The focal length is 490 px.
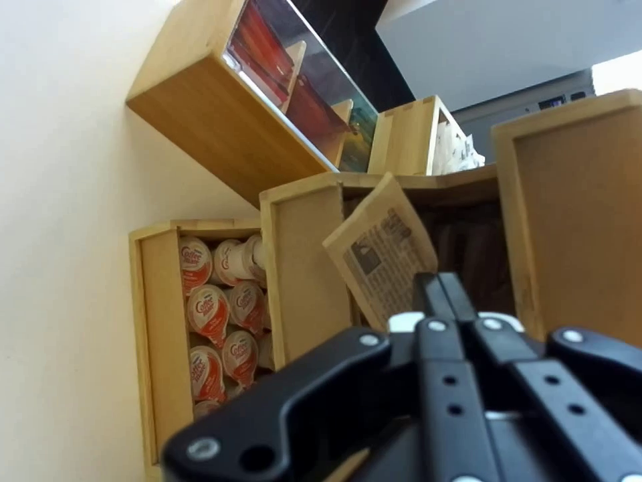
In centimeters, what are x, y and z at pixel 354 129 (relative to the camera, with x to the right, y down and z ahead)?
(3.2, -10.6, 46.5)

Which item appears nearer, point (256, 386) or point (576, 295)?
point (256, 386)

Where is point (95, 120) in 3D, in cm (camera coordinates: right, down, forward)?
(-15.8, -8.4, 35.5)

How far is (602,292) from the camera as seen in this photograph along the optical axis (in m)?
0.17

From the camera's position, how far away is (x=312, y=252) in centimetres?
27.1

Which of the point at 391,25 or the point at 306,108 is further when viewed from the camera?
the point at 391,25

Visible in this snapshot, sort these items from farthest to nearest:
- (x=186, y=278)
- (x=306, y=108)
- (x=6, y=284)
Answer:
(x=306, y=108)
(x=186, y=278)
(x=6, y=284)

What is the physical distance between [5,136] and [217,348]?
0.630 feet

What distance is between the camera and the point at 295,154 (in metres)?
0.41

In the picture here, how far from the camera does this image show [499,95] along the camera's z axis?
2287 millimetres

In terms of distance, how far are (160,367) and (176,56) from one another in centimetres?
21.9

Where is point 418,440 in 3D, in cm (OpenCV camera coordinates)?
(1.7, 3.5, 8.5)

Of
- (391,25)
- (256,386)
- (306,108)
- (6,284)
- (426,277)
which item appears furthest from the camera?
(391,25)

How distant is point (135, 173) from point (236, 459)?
0.33 metres

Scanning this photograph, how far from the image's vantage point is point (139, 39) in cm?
39.4

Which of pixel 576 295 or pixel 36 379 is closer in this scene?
pixel 576 295

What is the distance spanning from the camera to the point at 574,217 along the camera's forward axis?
178 mm

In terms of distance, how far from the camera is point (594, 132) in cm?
17.5

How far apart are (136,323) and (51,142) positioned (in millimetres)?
131

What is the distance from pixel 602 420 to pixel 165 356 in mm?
305

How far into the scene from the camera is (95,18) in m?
0.37

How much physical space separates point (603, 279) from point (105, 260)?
0.994 feet

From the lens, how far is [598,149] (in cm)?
17.4
